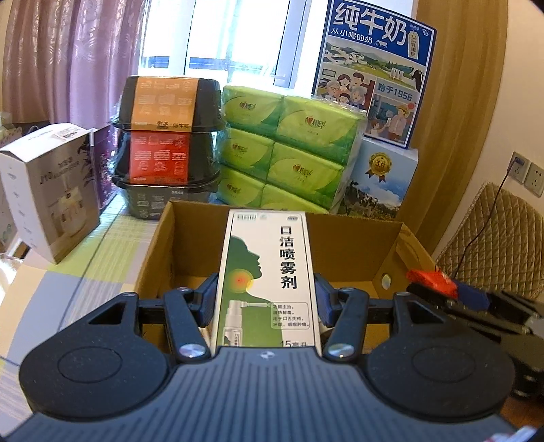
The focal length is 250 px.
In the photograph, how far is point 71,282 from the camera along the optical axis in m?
0.283

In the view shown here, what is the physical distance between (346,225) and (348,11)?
39.5 centimetres

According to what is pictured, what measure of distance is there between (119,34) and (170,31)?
0.326 m

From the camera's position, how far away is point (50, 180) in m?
0.253

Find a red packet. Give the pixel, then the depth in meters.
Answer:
(430, 279), 0.160 meters

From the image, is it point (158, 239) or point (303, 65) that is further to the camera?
point (303, 65)

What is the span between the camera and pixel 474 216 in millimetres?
659

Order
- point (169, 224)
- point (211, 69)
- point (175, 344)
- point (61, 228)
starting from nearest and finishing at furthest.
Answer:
point (175, 344) < point (169, 224) < point (61, 228) < point (211, 69)

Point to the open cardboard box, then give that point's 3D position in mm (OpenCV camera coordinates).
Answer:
[357,252], at (134, 53, 359)

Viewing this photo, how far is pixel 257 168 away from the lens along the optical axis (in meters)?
0.460

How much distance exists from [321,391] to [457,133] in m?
0.861

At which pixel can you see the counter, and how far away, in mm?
(85,258), 327 mm

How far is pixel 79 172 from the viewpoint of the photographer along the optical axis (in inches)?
12.30

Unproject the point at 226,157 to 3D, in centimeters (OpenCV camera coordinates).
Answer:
(-8.2, -11.6, 49.0)

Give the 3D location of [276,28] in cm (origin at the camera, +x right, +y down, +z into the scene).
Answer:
(5.8, -119.2, 128.5)

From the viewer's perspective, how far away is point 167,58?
3.796 feet

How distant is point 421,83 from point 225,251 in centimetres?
49.2

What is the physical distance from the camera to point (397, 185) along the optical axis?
1.472 feet

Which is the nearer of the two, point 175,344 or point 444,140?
point 175,344

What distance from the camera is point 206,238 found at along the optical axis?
1.032 ft

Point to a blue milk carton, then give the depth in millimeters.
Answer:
(374, 75), 397 millimeters
